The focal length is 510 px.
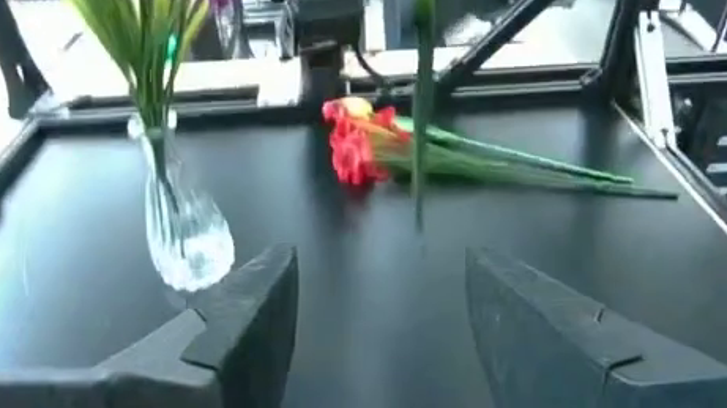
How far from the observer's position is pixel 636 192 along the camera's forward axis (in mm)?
507

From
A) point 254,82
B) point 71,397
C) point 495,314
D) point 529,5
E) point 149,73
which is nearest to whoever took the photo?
point 71,397

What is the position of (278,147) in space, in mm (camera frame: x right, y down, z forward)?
(-100, -67, 592)

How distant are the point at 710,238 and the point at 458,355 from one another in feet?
0.851

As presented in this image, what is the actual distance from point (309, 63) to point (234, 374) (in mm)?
574

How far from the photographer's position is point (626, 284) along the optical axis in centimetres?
42.3

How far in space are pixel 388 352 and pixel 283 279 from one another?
0.314 metres

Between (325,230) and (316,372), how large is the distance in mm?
147

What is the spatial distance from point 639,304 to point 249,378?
1.354 ft

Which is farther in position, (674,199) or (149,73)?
(674,199)

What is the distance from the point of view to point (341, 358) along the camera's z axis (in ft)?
1.244

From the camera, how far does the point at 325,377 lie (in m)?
0.368

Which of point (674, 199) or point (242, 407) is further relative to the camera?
point (674, 199)

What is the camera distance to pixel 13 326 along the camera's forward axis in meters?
0.408

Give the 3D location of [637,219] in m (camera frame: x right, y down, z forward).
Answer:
(0.251, 0.014, 0.480)

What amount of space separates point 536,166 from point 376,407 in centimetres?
31.2

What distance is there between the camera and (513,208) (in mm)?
497

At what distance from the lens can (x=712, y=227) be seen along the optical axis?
18.41 inches

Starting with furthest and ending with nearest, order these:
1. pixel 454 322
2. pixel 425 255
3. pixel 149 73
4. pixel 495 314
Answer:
pixel 425 255 > pixel 454 322 > pixel 149 73 > pixel 495 314

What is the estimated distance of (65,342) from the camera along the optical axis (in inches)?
15.56

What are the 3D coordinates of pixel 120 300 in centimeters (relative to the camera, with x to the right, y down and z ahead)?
(-20.6, 8.1, 42.6)

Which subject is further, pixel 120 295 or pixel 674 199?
pixel 674 199

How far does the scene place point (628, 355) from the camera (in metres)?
0.064
